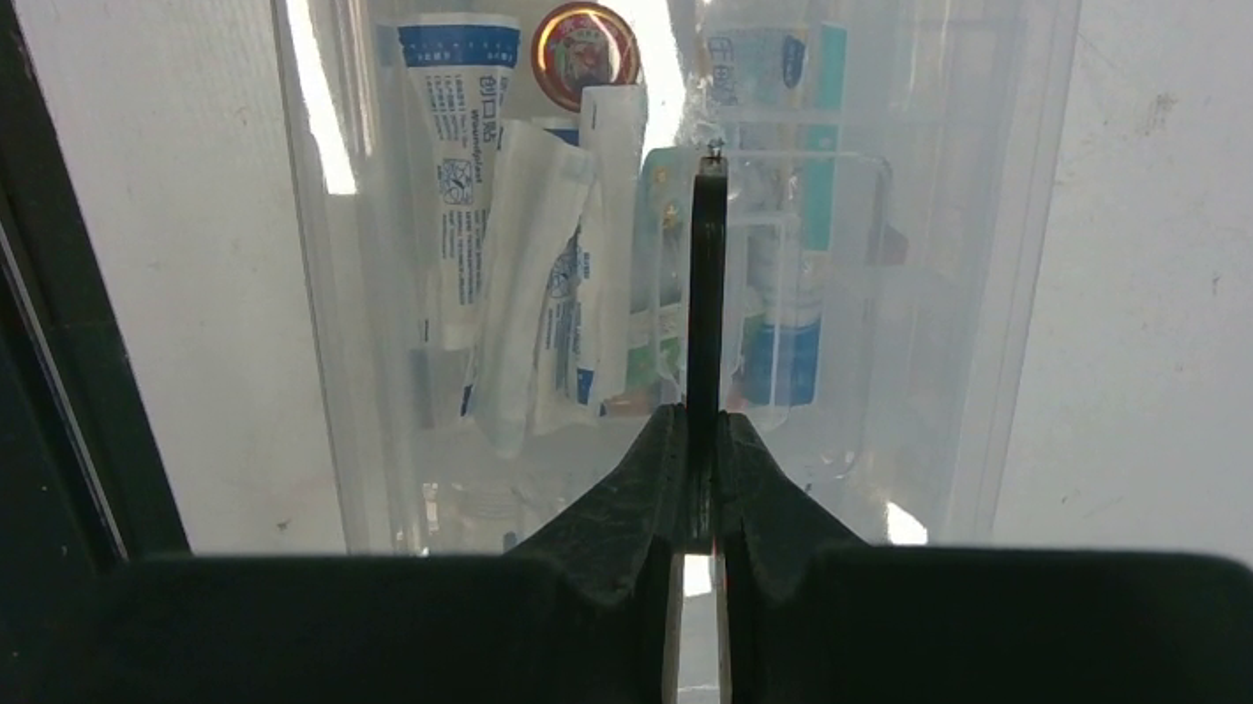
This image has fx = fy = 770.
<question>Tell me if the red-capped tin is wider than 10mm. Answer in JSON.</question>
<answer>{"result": true}</answer>
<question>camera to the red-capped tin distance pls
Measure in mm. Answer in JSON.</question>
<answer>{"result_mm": 182}</answer>
